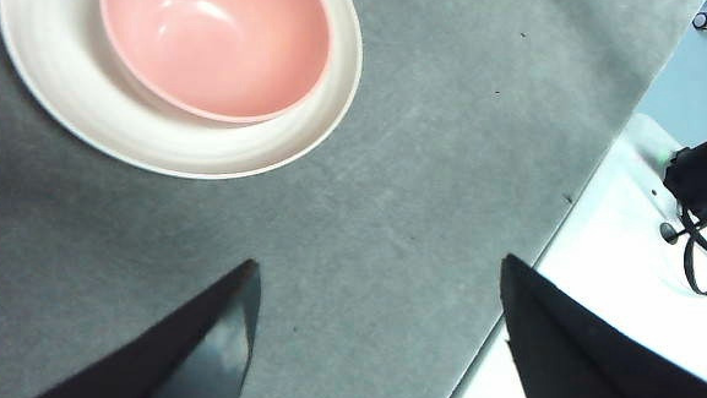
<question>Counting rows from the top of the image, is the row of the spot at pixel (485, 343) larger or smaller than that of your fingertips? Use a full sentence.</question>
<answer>The row number is larger for the spot at pixel (485, 343).</answer>
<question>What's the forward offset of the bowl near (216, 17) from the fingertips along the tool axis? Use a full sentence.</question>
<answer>Along the tool axis, the bowl sits beyond the tool tip by 0.277 metres.</answer>
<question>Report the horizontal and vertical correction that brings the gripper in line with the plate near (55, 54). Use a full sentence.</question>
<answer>Along its own axes, the gripper should go toward the plate by 0.187 metres left and 0.005 metres up.</answer>
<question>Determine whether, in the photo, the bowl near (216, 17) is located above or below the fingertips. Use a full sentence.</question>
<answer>The bowl near (216, 17) appears above the fingertips in the photo.</answer>
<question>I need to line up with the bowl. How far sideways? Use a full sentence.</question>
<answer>The left-right offset of the bowl with respect to the end effector is 0.114 metres left.</answer>
